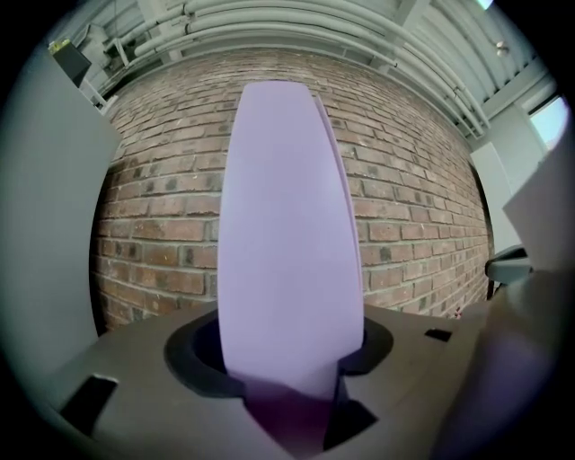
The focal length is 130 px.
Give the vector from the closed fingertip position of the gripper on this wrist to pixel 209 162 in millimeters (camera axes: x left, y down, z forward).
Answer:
(201, -224, 185)

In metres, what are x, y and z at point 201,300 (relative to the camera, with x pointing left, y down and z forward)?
(0.180, 0.151, 0.242)

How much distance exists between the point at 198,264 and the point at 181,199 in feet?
0.533

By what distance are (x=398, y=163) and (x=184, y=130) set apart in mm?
711

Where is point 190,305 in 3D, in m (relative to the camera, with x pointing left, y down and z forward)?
(0.209, 0.164, 0.236)

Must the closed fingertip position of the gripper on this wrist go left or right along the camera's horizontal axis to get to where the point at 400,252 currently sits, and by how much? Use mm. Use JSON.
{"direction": "right", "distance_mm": 304}

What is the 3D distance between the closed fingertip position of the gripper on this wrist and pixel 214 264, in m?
0.218

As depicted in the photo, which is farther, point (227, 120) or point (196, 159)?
point (227, 120)

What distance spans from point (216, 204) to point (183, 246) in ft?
0.391

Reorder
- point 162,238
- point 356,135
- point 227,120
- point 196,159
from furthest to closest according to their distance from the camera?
point 356,135 → point 227,120 → point 196,159 → point 162,238

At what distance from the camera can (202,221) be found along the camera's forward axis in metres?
0.270

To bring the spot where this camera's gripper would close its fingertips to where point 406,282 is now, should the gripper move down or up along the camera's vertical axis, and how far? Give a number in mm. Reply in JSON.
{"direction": "down", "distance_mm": 96}

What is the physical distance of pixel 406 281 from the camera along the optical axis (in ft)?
0.967

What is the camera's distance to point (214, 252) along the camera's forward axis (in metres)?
0.263

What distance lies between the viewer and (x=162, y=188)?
0.272 metres

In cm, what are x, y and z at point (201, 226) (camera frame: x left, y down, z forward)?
(18.4, -0.6, 26.8)

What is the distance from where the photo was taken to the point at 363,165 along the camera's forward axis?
33.8cm

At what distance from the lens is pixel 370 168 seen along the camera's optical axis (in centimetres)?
34.0

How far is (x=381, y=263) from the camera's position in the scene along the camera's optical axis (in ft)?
0.966

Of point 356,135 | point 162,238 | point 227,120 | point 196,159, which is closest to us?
point 162,238

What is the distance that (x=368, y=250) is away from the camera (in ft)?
0.972

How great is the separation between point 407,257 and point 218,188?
0.529 metres

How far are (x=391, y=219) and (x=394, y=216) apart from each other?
20mm

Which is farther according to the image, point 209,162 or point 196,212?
point 209,162

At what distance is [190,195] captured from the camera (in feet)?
0.908

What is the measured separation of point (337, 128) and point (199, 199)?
0.448 metres
